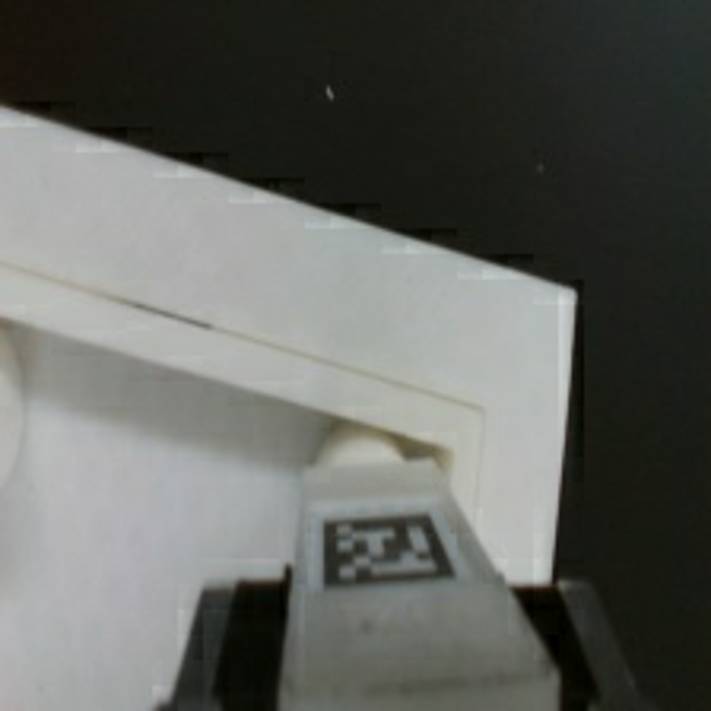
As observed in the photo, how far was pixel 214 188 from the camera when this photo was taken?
11.9 cm

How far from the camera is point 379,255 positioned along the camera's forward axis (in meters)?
0.121

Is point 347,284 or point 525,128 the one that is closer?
point 347,284

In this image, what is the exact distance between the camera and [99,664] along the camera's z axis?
0.146 meters

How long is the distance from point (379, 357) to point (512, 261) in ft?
0.177

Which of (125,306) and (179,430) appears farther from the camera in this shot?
(179,430)

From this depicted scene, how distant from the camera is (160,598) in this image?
0.480 ft

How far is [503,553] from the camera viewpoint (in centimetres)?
12.6

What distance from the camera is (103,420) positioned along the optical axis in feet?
0.472

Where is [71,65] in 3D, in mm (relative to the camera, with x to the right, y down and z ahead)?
(-83, -46, 145)

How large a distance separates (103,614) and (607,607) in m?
0.152

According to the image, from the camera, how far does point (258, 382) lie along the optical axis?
0.121 meters

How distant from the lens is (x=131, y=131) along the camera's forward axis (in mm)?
146

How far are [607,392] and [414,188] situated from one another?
70 millimetres

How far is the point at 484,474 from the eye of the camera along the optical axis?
0.125m

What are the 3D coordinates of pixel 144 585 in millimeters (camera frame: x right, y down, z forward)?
(-63, 38, 146)

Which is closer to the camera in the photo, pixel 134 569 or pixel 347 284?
pixel 347 284

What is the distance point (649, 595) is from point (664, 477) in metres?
0.021

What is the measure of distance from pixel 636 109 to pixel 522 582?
0.090m

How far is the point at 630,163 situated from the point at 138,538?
0.524 feet

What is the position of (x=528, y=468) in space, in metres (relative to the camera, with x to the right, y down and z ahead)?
(0.042, 0.017, 0.125)
